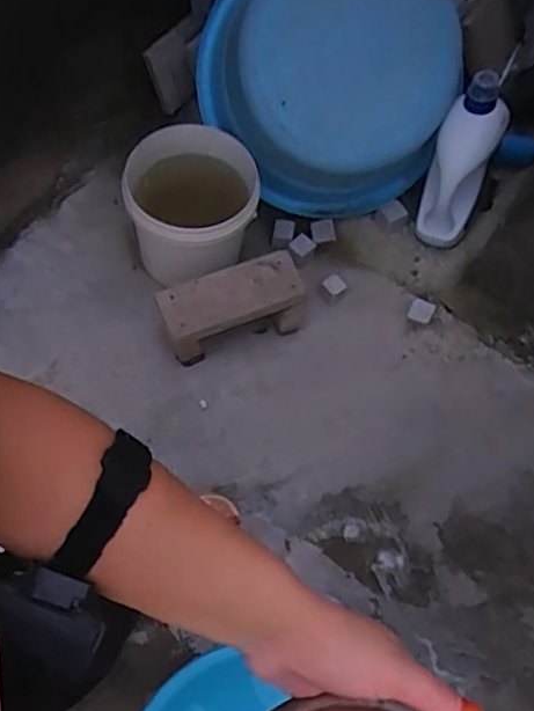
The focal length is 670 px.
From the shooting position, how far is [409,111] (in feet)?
4.383

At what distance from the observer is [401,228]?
1.468 metres

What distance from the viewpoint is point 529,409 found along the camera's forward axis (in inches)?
54.33

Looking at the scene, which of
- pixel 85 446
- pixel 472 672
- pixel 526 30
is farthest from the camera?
pixel 526 30

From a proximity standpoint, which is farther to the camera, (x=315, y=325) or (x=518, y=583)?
(x=315, y=325)

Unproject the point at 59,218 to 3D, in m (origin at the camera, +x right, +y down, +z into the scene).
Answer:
(-0.480, -0.317, 1.532)

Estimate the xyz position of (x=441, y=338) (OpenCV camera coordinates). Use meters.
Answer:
(0.365, -0.034, 1.431)

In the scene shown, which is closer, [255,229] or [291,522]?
[291,522]

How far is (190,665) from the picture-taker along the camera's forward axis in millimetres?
1009

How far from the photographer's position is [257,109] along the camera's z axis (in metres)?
1.287

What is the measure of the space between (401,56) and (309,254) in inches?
16.37

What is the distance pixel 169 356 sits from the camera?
4.542ft

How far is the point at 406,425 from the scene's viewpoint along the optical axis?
4.518ft

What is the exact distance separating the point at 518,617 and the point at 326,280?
759 millimetres

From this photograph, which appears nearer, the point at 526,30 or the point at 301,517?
the point at 301,517

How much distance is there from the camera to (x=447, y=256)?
1.469 meters

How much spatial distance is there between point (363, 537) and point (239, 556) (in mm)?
976

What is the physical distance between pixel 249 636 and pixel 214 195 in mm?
1172

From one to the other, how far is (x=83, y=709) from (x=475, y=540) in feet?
2.561

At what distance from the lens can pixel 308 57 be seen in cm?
129.7

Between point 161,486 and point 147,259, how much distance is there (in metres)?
1.047

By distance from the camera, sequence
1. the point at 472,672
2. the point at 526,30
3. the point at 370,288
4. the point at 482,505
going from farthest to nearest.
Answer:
1. the point at 526,30
2. the point at 370,288
3. the point at 482,505
4. the point at 472,672

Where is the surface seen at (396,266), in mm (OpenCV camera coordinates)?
(279, -191, 1479)
